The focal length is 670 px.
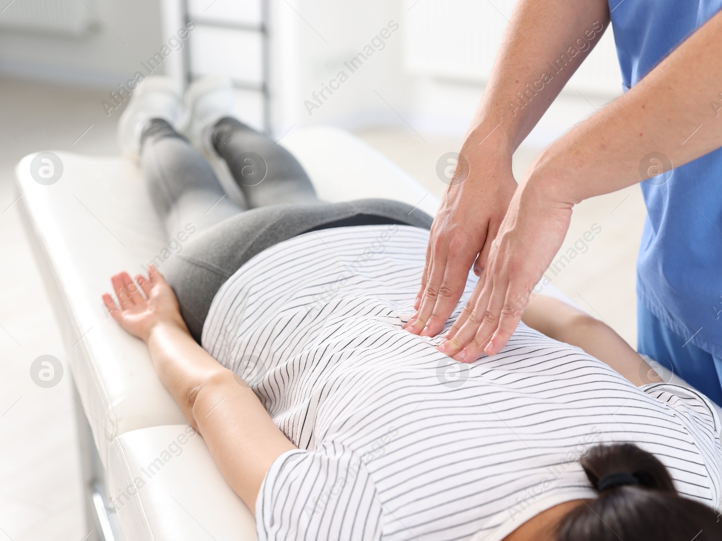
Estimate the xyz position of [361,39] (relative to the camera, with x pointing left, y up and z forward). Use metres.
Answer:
(0.00, 1.30, 3.80)

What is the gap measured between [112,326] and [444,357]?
62cm

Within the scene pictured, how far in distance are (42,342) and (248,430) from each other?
1361 millimetres

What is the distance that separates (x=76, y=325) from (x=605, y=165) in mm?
928

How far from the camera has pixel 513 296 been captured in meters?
0.87

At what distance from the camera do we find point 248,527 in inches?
32.6

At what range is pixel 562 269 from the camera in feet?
8.37

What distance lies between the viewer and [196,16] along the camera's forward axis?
3700mm

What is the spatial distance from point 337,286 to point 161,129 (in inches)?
35.2

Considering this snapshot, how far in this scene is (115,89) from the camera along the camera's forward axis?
431 cm

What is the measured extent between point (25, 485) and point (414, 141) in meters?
2.78

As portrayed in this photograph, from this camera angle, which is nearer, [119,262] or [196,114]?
[119,262]

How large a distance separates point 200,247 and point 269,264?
0.54ft

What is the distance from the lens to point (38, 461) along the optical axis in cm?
164

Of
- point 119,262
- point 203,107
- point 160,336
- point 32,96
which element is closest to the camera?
point 160,336

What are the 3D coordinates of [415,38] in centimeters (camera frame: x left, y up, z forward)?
(-31, 130, 378)

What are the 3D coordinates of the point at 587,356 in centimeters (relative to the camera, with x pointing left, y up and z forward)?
(-31, -12, 93)

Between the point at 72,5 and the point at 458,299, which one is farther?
the point at 72,5

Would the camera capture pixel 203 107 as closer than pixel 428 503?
No

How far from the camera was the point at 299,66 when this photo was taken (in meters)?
3.58

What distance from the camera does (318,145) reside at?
186cm

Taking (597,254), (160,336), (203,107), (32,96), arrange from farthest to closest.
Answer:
(32,96) > (597,254) > (203,107) > (160,336)

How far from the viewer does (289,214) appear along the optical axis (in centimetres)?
127
